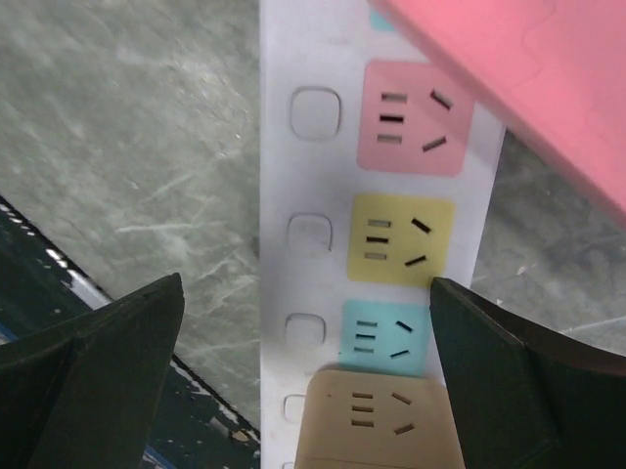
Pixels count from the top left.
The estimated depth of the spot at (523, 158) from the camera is 16.0 centimeters.
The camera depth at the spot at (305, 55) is 12.7 centimeters.
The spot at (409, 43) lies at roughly 12.2 centimeters from the camera.
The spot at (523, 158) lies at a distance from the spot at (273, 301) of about 11.1 centimeters.
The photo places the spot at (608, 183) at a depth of 10.1 centimeters.
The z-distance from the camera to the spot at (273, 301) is 16.4 centimeters.
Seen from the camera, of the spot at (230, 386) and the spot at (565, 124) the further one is the spot at (230, 386).
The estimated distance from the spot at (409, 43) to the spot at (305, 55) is 3.1 centimeters.
